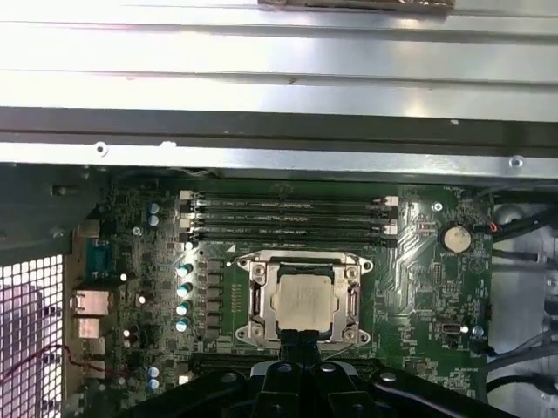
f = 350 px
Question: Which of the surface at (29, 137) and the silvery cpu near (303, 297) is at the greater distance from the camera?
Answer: Comparing the silvery cpu near (303, 297) and the surface at (29, 137), the more distant object is the silvery cpu near (303, 297).

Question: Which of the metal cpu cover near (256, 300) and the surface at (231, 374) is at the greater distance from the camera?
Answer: Comparing the surface at (231, 374) and the metal cpu cover near (256, 300), the more distant object is the metal cpu cover near (256, 300).

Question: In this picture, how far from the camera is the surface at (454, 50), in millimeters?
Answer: The range from the camera to the surface at (454, 50) is 283mm.

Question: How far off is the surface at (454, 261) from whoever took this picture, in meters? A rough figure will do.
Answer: In camera coordinates, the surface at (454, 261) has a depth of 0.26m.

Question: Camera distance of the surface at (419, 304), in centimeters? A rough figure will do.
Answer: The camera is separated from the surface at (419, 304) by 26cm.

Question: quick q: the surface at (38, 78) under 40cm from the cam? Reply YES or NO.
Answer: YES

